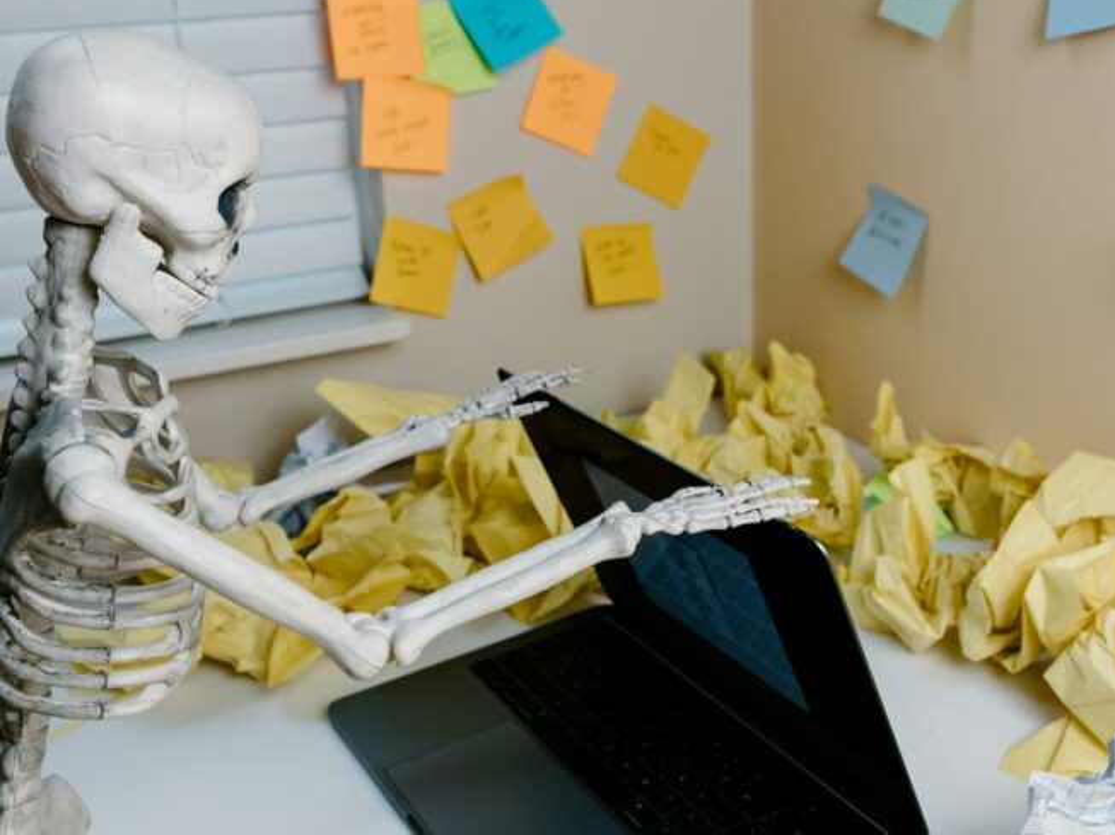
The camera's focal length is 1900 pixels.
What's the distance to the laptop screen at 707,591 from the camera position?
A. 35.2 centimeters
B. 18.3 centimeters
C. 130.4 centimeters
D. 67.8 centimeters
C. 130.4 centimeters
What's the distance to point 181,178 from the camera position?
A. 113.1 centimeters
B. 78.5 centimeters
A. 113.1 centimeters
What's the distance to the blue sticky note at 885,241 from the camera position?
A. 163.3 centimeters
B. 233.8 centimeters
A. 163.3 centimeters
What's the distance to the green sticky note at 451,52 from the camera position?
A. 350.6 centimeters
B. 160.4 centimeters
B. 160.4 centimeters
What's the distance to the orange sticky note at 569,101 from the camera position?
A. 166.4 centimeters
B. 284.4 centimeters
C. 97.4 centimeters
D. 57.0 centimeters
A. 166.4 centimeters
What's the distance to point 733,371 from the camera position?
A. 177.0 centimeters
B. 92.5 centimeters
A. 177.0 centimeters
